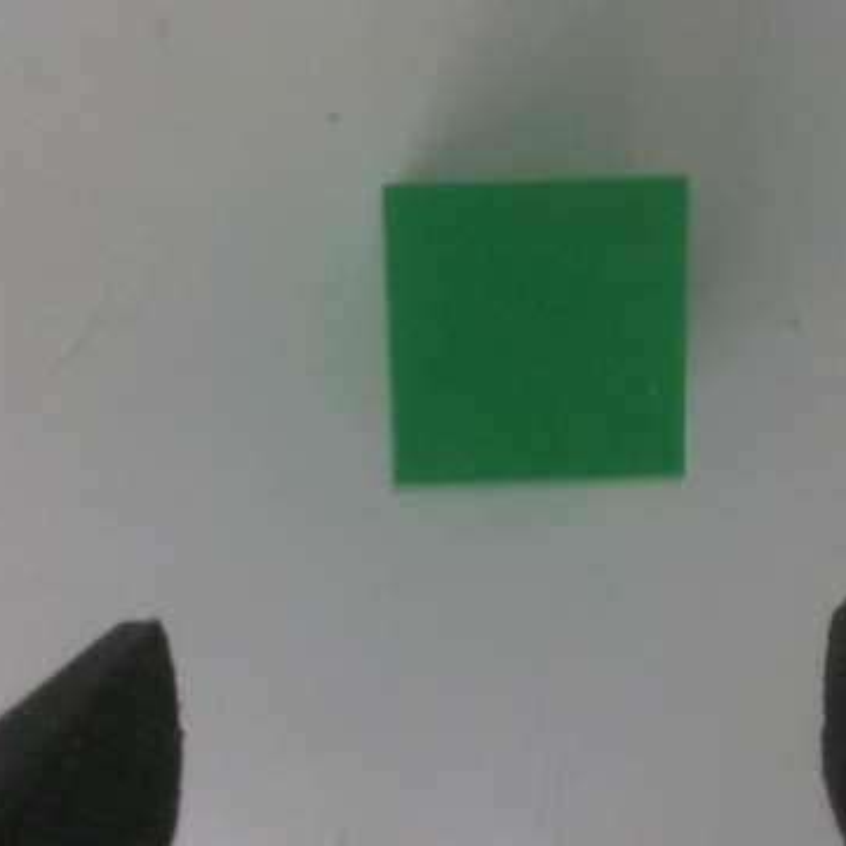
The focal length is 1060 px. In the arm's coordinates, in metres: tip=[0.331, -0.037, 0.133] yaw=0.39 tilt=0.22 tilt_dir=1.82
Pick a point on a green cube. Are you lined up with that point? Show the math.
Green cube: at (534, 266)
Where the gripper would land: (484, 478)
Offset right in the image: about 0.008 m
Offset up in the image: about 0.045 m
Image right, in the arm's axes = (cos(yaw), sin(yaw)) = (cos(0.39), sin(0.39)) = (0.925, 0.380)
Image up, in the arm's axes = (-sin(yaw), cos(yaw)) = (-0.380, 0.925)
Move = offset right * image right + offset up * image up = 0.008 * (0.925, 0.380) + 0.045 * (-0.380, 0.925) = (-0.010, 0.045) m
Goal = tip + move = (0.331, -0.037) + (-0.010, 0.045) = (0.321, 0.008) m
Length of the move = sqrt((-0.010)^2 + 0.045^2) = 0.046 m
Lined up (within 0.02 m)? 0.046 >= 0.02, so no
